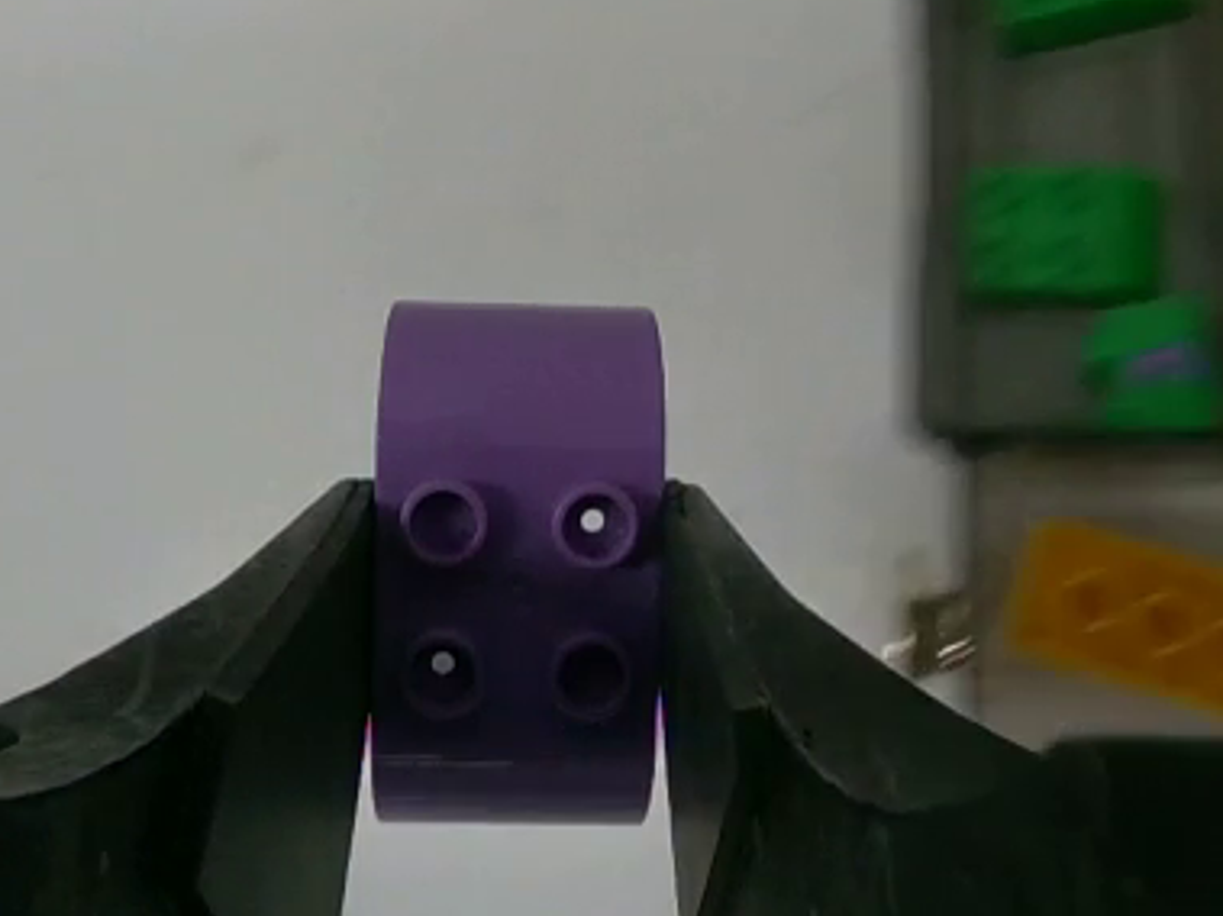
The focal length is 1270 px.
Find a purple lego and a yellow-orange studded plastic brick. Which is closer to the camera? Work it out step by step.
Purple lego: at (521, 449), depth ≈ 13.7 cm
Yellow-orange studded plastic brick: at (1108, 604), depth ≈ 29.0 cm
Depths: 13.7 < 29.0
Answer: purple lego
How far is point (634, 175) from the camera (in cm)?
37.5
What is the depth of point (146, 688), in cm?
8.6
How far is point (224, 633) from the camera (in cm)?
9.7
